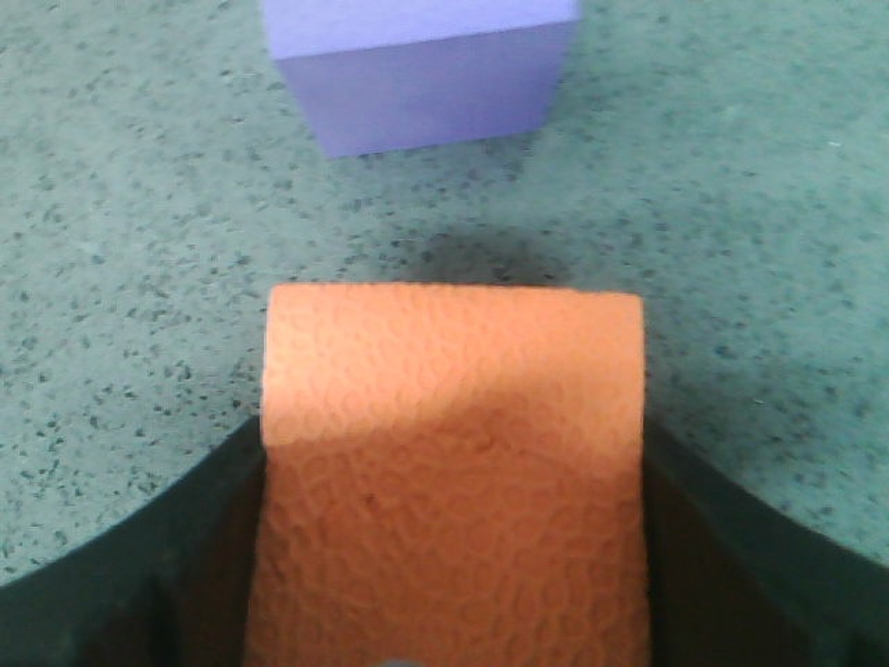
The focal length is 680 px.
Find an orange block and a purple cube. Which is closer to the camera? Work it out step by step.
Orange block: at (452, 520), depth ≈ 9.6 cm
Purple cube: at (384, 75), depth ≈ 14.3 cm
Compare the depths: 9.6 < 14.3
Answer: orange block
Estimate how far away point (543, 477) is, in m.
0.097
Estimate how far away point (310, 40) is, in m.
0.132
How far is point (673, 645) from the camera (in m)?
0.088
